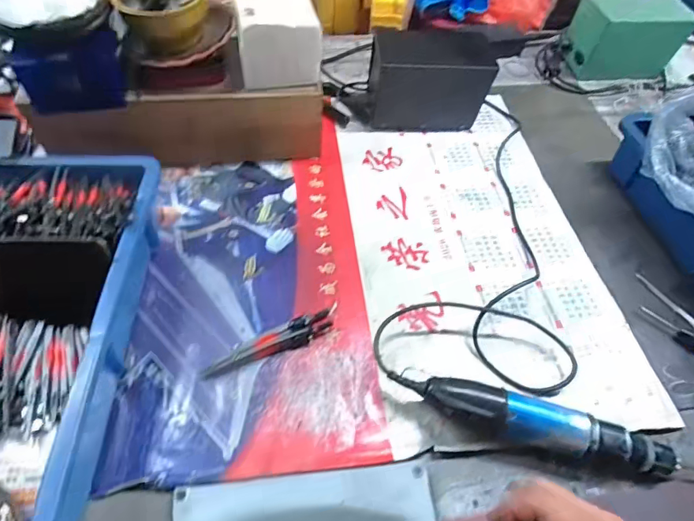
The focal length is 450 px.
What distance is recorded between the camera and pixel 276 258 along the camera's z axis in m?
0.504

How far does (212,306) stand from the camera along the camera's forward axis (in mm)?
463

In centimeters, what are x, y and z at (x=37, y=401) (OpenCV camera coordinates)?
(-26.4, 12.0, 37.9)

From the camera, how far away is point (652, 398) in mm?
421

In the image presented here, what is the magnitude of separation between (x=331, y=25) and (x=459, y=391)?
0.836m

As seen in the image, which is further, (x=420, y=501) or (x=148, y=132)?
(x=148, y=132)

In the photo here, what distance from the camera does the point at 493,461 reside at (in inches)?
15.24

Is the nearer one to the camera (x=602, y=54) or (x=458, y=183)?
(x=458, y=183)

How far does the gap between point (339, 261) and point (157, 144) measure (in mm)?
287

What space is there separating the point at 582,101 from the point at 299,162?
51.0 centimetres

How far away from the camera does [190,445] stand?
0.376m

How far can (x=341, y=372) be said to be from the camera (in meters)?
0.426

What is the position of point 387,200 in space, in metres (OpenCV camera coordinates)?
(0.052, -0.078, 0.573)

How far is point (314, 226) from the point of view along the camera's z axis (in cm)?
53.9

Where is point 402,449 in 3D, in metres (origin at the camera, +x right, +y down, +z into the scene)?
(0.047, 0.161, 0.381)

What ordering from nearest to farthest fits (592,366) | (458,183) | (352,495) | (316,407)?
(352,495) < (316,407) < (592,366) < (458,183)

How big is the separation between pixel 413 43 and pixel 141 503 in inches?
24.12

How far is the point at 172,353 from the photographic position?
426 millimetres

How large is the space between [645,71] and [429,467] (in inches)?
31.42

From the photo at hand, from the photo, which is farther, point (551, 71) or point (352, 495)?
point (551, 71)

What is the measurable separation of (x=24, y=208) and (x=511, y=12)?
86.8 cm

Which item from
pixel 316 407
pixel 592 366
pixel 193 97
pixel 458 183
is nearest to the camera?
pixel 316 407

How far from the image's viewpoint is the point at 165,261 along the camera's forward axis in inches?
19.43
